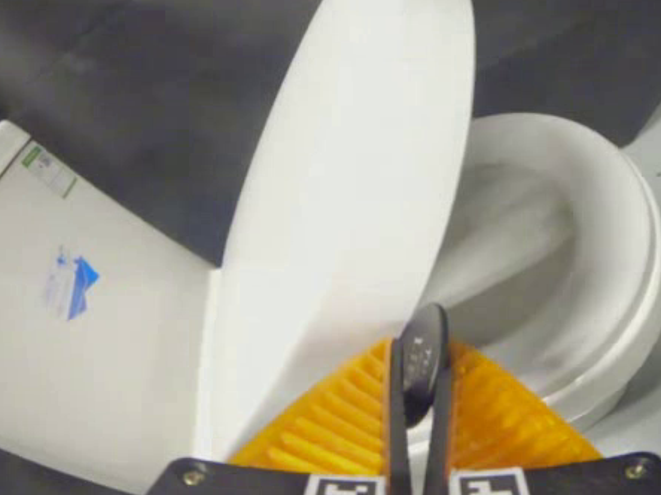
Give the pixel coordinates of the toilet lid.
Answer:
(344, 201)

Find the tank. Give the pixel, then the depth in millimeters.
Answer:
(32, 305), 381 millimeters

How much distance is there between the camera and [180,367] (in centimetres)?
49.6

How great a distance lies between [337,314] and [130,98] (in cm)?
71.1

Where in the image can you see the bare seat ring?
(597, 260)

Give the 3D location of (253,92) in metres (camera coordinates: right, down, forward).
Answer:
(-0.125, -0.268, 0.715)

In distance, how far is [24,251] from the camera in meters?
0.40

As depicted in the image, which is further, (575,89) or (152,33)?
(575,89)

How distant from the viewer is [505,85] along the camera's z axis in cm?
69.7

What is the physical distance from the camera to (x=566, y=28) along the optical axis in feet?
2.02

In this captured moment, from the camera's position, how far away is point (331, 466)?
92 mm

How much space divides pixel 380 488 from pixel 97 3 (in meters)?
0.76

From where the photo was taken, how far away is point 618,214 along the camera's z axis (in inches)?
11.98

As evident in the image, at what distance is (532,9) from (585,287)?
533 millimetres

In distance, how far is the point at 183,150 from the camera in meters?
0.79

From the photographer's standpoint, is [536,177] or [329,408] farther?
[536,177]

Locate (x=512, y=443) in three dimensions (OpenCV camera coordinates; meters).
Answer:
(0.036, 0.050, 0.092)

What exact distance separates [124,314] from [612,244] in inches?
17.76

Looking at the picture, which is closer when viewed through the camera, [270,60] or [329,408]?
[329,408]

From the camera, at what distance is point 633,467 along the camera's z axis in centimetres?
6.8
